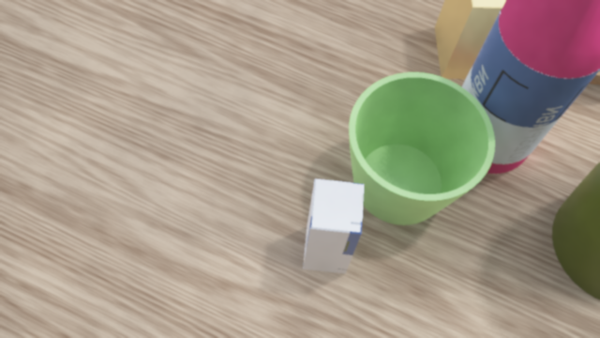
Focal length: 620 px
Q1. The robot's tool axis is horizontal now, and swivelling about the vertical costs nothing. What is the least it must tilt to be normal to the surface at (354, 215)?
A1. 90°

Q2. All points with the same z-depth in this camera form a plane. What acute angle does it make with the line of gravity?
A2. 64°

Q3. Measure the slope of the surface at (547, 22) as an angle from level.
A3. 65°

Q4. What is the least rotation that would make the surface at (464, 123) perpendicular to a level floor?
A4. 9°

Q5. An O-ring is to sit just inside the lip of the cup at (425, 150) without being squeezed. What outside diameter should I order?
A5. 77 mm

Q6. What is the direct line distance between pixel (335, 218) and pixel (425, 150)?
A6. 123 mm

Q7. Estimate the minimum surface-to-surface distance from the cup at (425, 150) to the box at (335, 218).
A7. 8 mm

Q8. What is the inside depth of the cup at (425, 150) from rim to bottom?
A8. 64 mm

